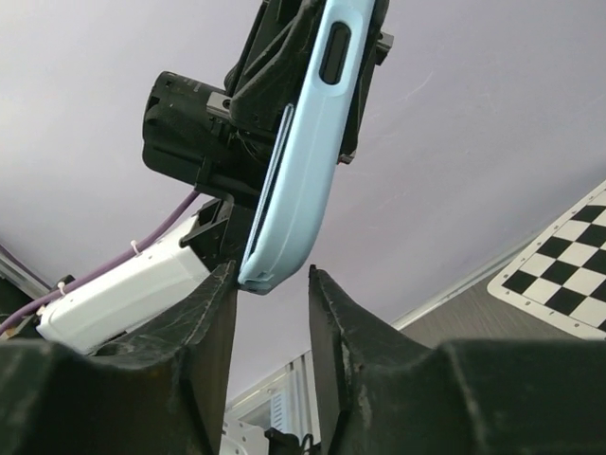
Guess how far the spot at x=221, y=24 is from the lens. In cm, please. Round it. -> 57 cm
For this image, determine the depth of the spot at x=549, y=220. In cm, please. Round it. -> 72 cm
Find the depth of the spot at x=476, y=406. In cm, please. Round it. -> 3 cm
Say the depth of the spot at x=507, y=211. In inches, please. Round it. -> 29 in
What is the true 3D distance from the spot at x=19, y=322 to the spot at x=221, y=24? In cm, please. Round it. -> 45 cm
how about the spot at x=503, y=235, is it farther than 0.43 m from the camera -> yes
